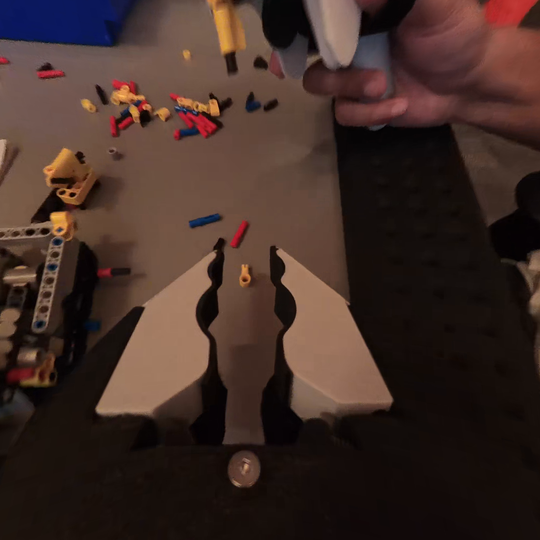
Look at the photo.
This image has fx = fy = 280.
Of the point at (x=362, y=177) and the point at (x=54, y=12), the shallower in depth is the point at (x=362, y=177).
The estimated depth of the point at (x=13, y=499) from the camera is 0.044 metres.
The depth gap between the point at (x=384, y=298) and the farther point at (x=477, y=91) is 0.037 metres.
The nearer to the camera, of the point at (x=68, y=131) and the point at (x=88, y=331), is the point at (x=88, y=331).
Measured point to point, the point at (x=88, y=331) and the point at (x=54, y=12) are 0.336 metres apart.
